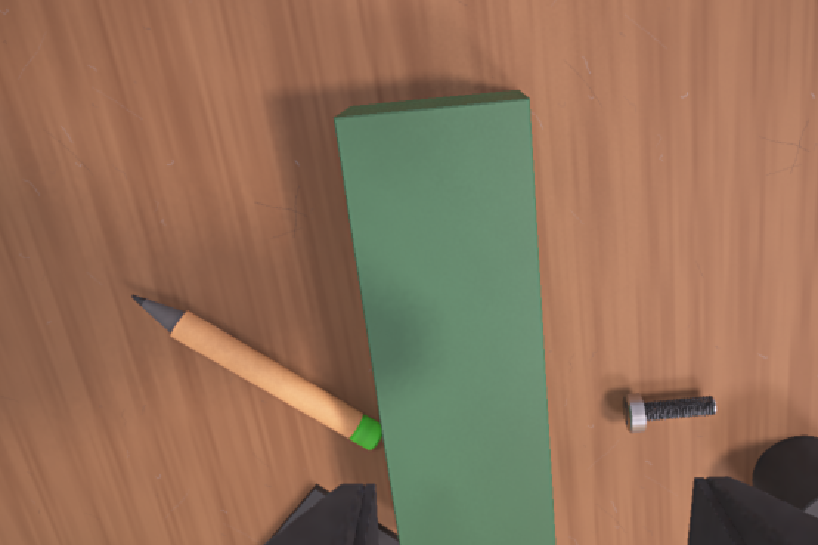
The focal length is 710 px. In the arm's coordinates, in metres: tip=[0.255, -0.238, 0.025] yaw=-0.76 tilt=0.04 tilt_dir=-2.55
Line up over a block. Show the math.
Block: at (455, 328)
Where the gripper would land: (505, 343)
Gap right in the image ≈ -0.017 m
Gap up in the image ≈ 0.005 m
Image right, in the arm's axes = (cos(yaw), sin(yaw)) = (cos(-0.76), sin(-0.76)) = (0.725, -0.689)
Image up, in the arm's axes = (-sin(yaw), cos(yaw)) = (0.689, 0.725)
Move = gap right × image right + gap up × image up = -0.017 × (0.725, -0.689) + 0.005 × (0.689, 0.725) = (-0.009, 0.015) m
Target = tip + move = (0.255, -0.238) + (-0.009, 0.015) = (0.246, -0.223) m
Distance to move = √((-0.009)² + 0.015²) = 0.017 m
Lined up already (within 0.02 m)? 0.017 < 0.02, so yes
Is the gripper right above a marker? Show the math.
Marker: at (265, 372)
Where the gripper would land: (505, 343)
Gap right in the image ≈ -0.088 m
Gap up in the image ≈ -0.023 m
Image right, in the arm's axes = (cos(yaw), sin(yaw)) = (cos(-0.76), sin(-0.76)) = (0.725, -0.689)
Image up, in the arm's axes = (-sin(yaw), cos(yaw)) = (0.689, 0.725)
Move = gap right × image right + gap up × image up = -0.088 × (0.725, -0.689) + (-0.023) × (0.689, 0.725) = (-0.080, 0.044) m
Target = tip + move = (0.255, -0.238) + (-0.080, 0.044) = (0.175, -0.194) m
Distance to move = √((-0.080)² + 0.044²) = 0.091 m
Lined up (within 0.02 m)? 0.091 ≥ 0.02, so no
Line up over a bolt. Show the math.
Bolt: at (663, 409)
Where the gripper would land: (505, 343)
Gap right in the image ≈ 0.063 m
Gap up in the image ≈ -0.042 m
Image right, in the arm's axes = (cos(yaw), sin(yaw)) = (cos(-0.76), sin(-0.76)) = (0.725, -0.689)
Image up, in the arm's axes = (-sin(yaw), cos(yaw)) = (0.689, 0.725)
Move = gap right × image right + gap up × image up = 0.063 × (0.725, -0.689) + (-0.042) × (0.689, 0.725) = (0.017, -0.074) m
Target = tip + move = (0.255, -0.238) + (0.017, -0.074) = (0.272, -0.312) m
Distance to move = √(0.017² + (-0.074)²) = 0.076 m
Lined up already (within 0.02 m)? 0.076 ≥ 0.02, so no
